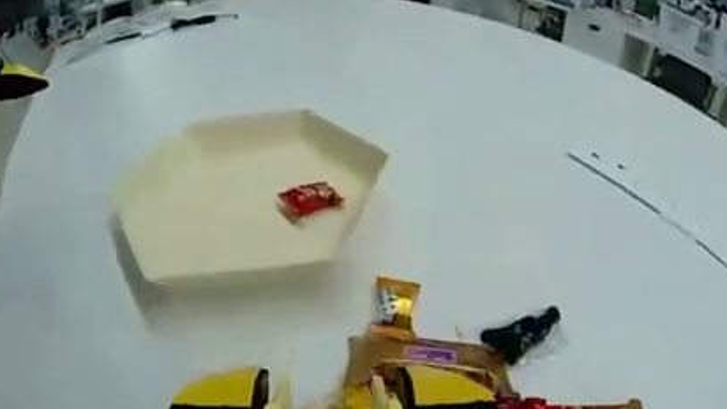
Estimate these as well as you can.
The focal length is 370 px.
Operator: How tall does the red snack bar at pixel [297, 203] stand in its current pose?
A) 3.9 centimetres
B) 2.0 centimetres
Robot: B
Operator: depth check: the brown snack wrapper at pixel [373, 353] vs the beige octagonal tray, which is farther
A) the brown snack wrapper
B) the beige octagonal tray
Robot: B
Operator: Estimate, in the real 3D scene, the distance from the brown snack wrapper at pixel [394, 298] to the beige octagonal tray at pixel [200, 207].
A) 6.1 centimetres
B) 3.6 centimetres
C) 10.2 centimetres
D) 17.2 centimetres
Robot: D
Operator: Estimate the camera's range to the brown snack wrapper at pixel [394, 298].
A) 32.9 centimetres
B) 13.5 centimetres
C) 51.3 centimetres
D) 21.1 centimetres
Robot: D
